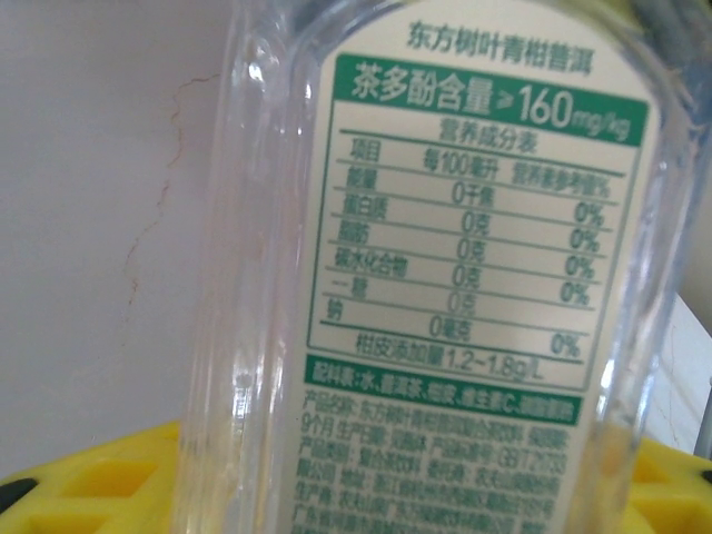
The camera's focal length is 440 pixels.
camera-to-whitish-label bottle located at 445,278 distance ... 0.05 metres
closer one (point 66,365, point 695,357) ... Point 66,365
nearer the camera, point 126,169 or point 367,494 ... Point 367,494
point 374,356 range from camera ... 0.05 metres
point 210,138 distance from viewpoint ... 0.28 metres
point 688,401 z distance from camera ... 0.44 metres
